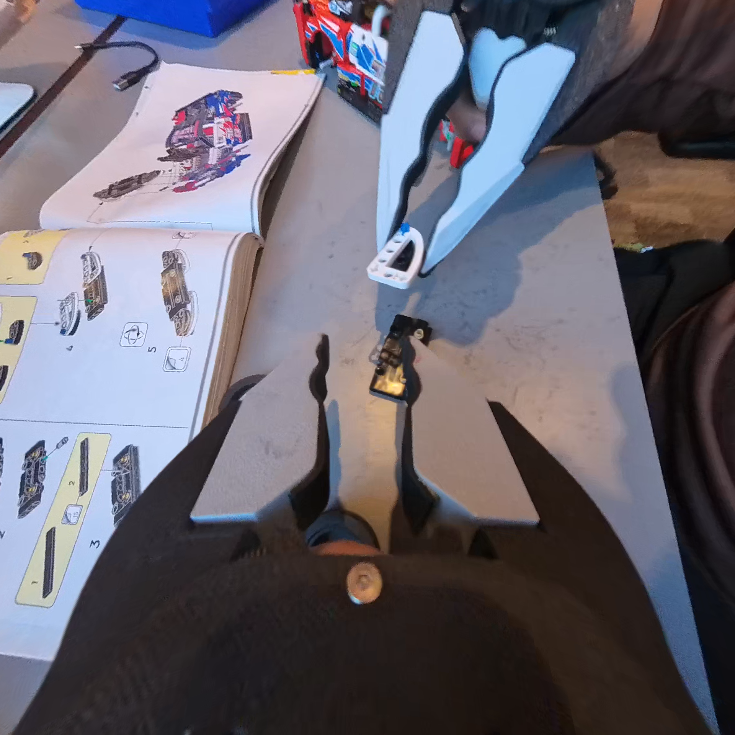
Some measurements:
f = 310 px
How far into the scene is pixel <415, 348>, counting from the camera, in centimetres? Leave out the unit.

12.0

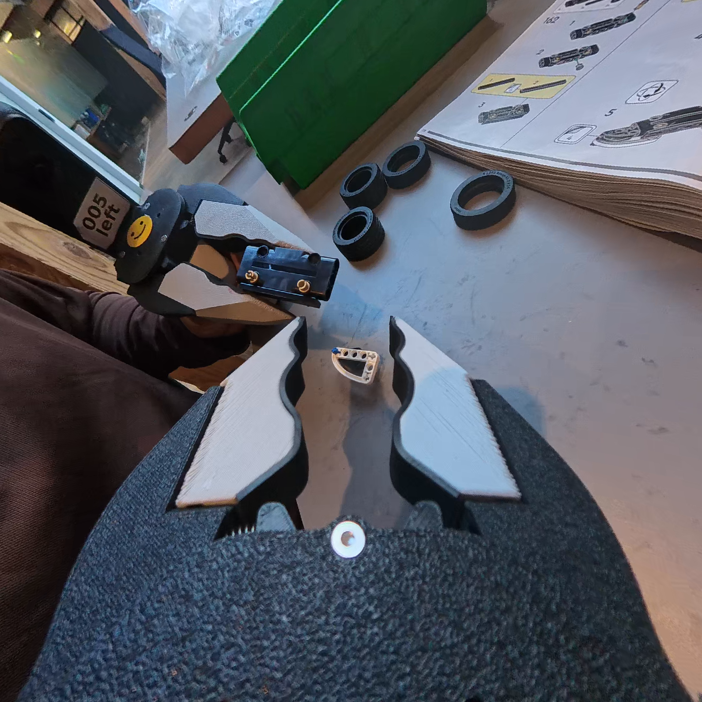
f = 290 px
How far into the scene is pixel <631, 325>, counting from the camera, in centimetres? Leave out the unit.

14.8

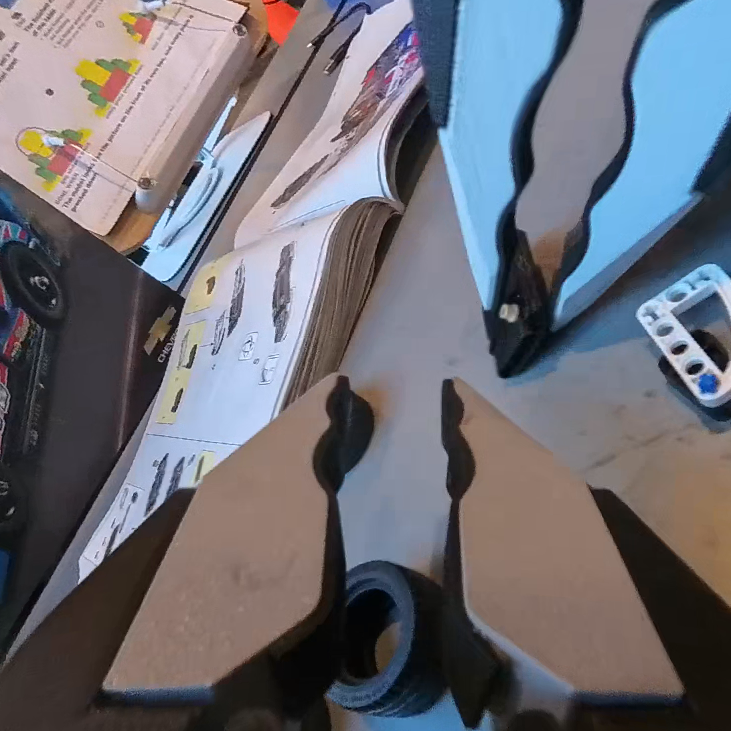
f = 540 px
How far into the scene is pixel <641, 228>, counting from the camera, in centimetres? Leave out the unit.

14.4

